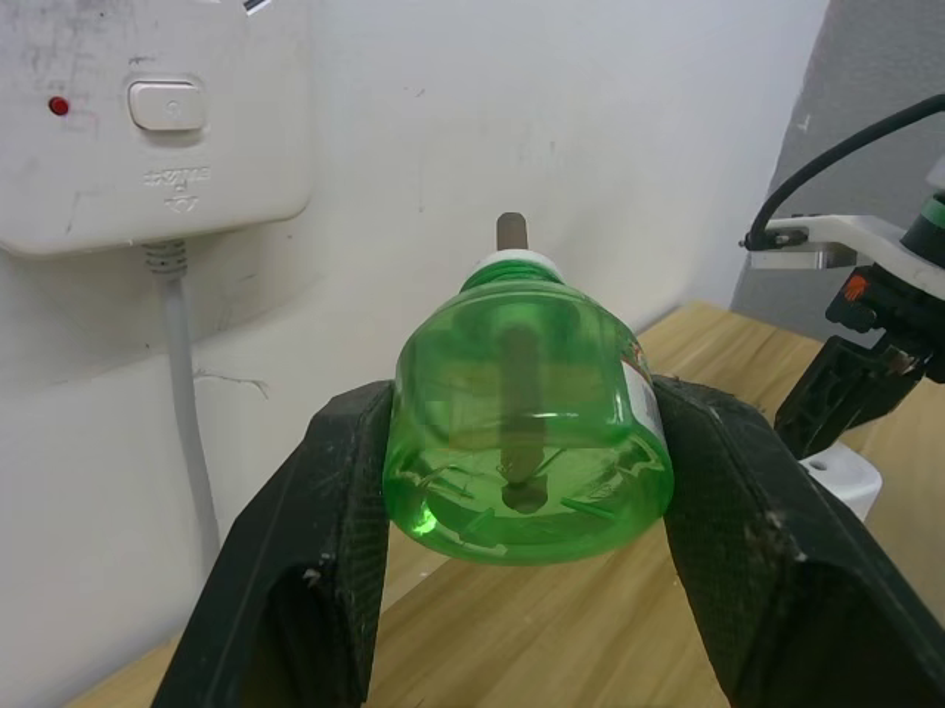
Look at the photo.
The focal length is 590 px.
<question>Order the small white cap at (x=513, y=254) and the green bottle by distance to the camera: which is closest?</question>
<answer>The green bottle.</answer>
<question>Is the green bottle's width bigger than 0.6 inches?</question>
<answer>Yep.</answer>
